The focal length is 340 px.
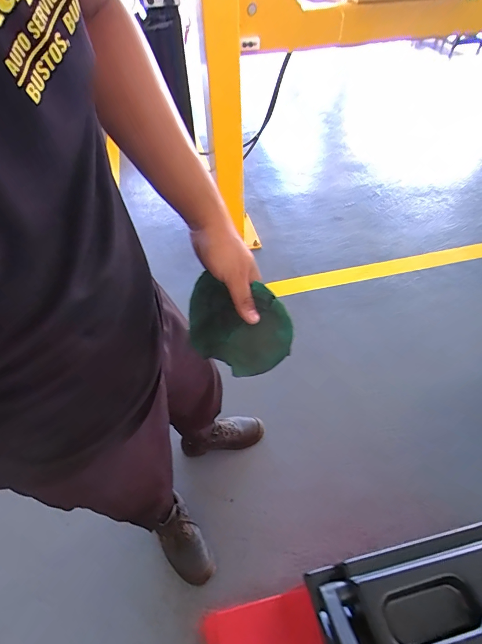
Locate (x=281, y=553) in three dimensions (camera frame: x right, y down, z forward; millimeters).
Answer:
(124, 702, 1044)

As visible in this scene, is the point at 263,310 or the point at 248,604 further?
the point at 248,604

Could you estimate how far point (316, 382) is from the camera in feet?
4.941

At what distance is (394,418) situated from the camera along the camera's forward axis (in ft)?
4.819

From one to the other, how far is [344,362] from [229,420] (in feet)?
2.086

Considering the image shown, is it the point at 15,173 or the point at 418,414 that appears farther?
the point at 418,414

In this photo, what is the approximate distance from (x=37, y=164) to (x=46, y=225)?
3.5cm

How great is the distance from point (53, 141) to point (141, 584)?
1.160 m

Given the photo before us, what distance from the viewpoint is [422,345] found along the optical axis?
5.523ft

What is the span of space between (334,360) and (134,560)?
105.5 cm

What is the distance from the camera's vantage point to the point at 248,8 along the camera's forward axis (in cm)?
130.7

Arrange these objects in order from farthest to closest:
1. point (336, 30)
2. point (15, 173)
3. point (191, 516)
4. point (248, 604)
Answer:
point (336, 30), point (191, 516), point (248, 604), point (15, 173)

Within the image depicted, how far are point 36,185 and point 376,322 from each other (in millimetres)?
1695

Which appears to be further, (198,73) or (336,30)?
(198,73)

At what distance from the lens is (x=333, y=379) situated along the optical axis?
4.988ft

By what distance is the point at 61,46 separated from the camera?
0.186m

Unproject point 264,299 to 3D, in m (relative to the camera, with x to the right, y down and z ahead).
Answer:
(0.028, -0.027, 0.404)

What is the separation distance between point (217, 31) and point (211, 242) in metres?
1.311

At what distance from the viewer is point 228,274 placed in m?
0.389

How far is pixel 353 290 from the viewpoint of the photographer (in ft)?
5.517

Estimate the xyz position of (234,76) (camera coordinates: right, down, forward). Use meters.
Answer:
(-0.025, -1.026, 1.440)

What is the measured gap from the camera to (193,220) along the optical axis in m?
0.402

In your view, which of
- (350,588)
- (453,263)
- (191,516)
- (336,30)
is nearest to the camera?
(350,588)
